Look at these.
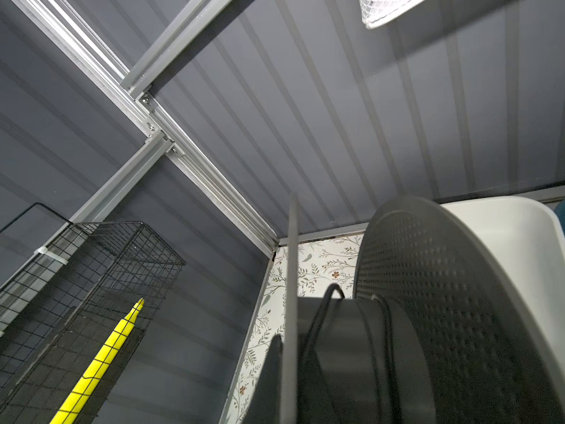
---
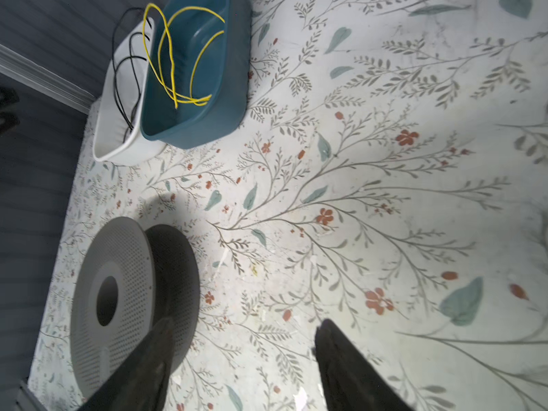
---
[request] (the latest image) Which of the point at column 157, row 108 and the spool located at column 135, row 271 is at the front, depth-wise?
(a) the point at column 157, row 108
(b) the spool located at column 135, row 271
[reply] (b)
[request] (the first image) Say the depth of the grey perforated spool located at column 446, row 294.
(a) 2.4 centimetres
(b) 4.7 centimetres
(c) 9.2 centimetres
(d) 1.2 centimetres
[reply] (c)
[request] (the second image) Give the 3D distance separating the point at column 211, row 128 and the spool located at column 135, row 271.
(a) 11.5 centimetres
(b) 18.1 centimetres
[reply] (b)
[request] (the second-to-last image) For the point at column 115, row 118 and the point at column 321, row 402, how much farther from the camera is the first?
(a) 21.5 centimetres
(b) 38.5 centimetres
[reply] (b)
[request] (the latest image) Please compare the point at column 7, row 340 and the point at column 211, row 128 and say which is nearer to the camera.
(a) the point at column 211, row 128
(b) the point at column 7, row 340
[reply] (a)
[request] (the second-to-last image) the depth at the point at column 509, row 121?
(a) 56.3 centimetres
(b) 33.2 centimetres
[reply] (b)
